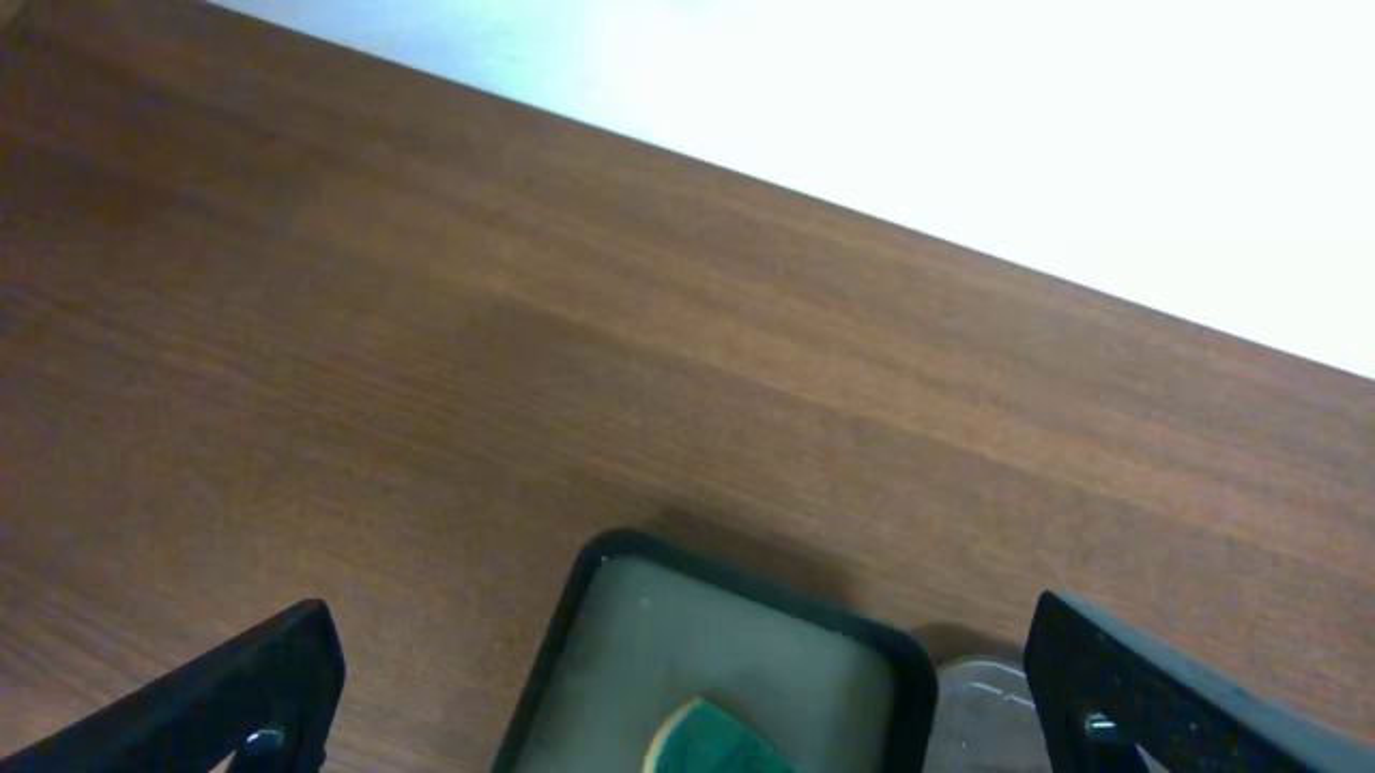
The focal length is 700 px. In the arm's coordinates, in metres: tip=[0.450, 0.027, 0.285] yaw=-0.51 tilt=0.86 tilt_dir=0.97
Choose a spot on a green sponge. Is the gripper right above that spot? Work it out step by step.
Green sponge: pixel (703, 741)
Where the gripper would land: (629, 670)
Gap right in the picture ≈ 0.036 m
Gap up in the picture ≈ -0.033 m
Picture right, in the arm's axes = (cos(yaw), sin(yaw)) = (cos(-0.51), sin(-0.51)) = (0.873, -0.488)
Picture up, in the arm's axes = (-sin(yaw), cos(yaw)) = (0.488, 0.873)
Move = gap right × picture right + gap up × picture up = 0.036 × (0.873, -0.488) + (-0.033) × (0.488, 0.873) = (0.015, -0.046) m
Target = tip + move = (0.450, 0.027) + (0.015, -0.046) = (0.465, -0.019) m
Distance to move = √(0.015² + (-0.046)²) = 0.048 m
Lined up (within 0.02 m)? 0.048 ≥ 0.02, so no
